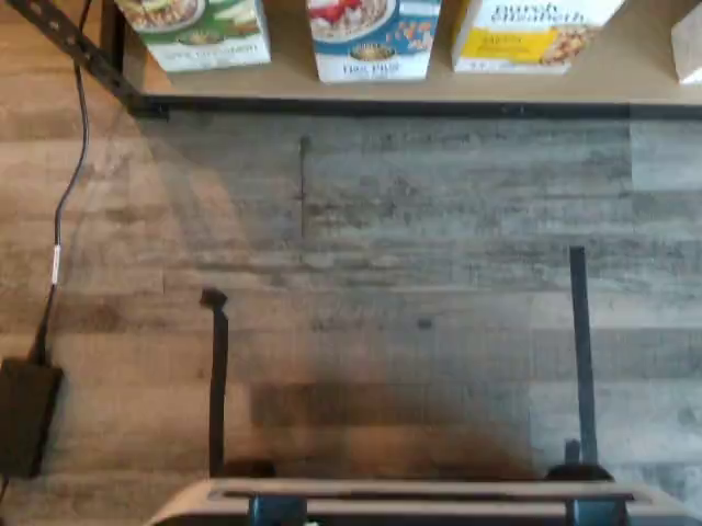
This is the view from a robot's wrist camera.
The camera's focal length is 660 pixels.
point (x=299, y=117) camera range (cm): 86
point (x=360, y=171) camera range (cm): 85
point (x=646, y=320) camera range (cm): 83
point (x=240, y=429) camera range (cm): 83
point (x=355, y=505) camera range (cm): 52
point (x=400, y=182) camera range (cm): 85
